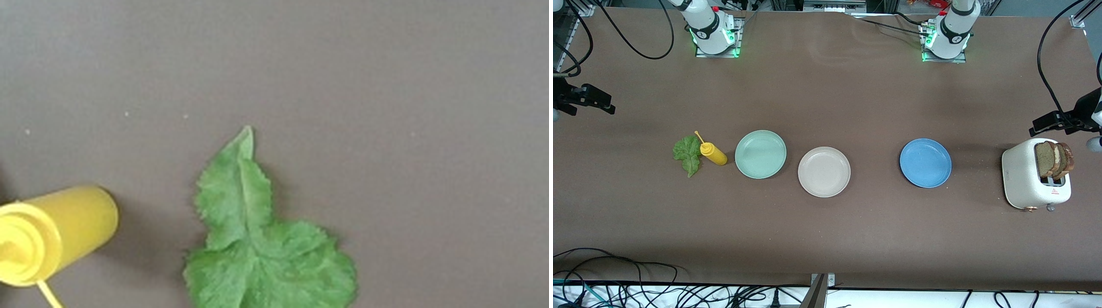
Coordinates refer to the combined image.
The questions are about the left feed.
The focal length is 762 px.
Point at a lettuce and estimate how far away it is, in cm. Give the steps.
Position in the image: (265, 270)
Endpoints: (190, 303), (301, 219)
Apparent size = √((301 - 190)² + (303 - 219)²) = 139 px
Real size ≈ 10.1 cm
Distance = focal length × real size / apparent size = 762 × 10.1 / 139 = 55.4 cm
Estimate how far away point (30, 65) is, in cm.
54.6
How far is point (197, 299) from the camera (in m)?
0.55
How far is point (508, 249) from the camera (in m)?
0.56
